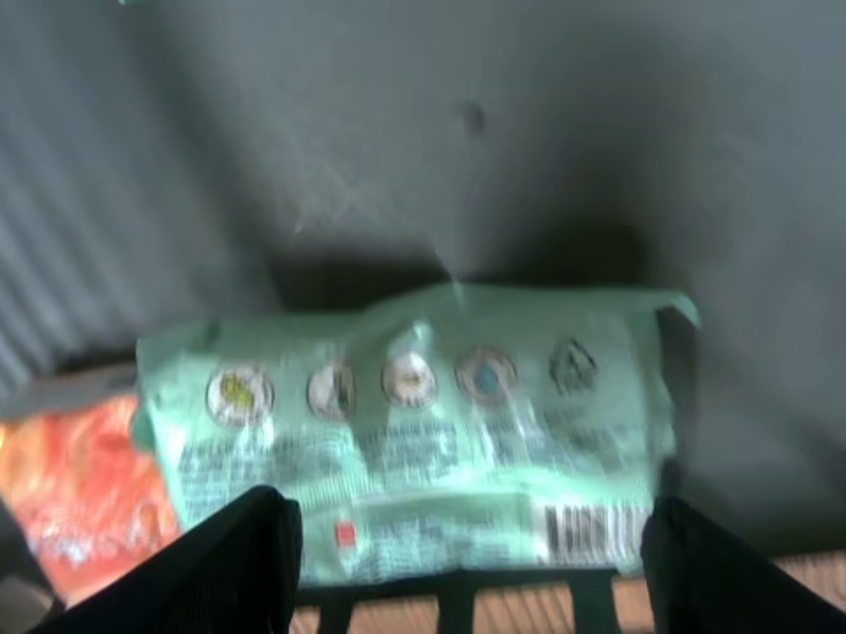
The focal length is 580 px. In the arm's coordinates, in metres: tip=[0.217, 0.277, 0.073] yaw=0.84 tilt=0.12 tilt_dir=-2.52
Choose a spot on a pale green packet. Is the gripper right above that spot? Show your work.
Pale green packet: pixel (453, 412)
Where the gripper would land: (476, 430)
Offset right in the image ≈ -0.005 m
Offset up in the image ≈ 0.004 m
Image right, in the arm's axes = (cos(yaw), sin(yaw)) = (cos(0.84), sin(0.84)) = (0.667, 0.745)
Image up, in the arm's axes = (-sin(yaw), cos(yaw)) = (-0.745, 0.667)
Move = offset right × image right + offset up × image up = -0.005 × (0.667, 0.745) + 0.004 × (-0.745, 0.667) = (-0.006, -0.001) m
Goal = tip + move = (0.217, 0.277) + (-0.006, -0.001) = (0.211, 0.276) m
Length of the move = √((-0.006)² + (-0.001)²) = 0.006 m
Lined up (within 0.02 m)? 0.006 < 0.02, so yes
